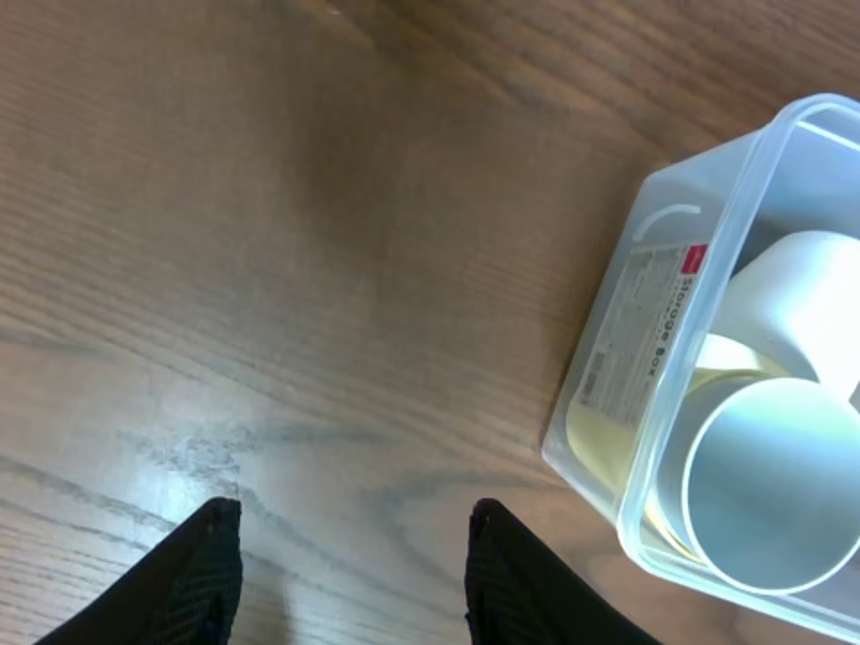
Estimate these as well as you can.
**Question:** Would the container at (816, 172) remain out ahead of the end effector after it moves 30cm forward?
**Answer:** nope

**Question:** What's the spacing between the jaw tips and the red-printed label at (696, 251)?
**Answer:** 19.3cm

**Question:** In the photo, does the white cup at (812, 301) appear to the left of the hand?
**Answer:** nope

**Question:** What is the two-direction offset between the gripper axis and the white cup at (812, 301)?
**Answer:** 19.3cm right; 2.2cm down

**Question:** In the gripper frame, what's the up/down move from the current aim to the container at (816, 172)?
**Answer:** 2.6cm up

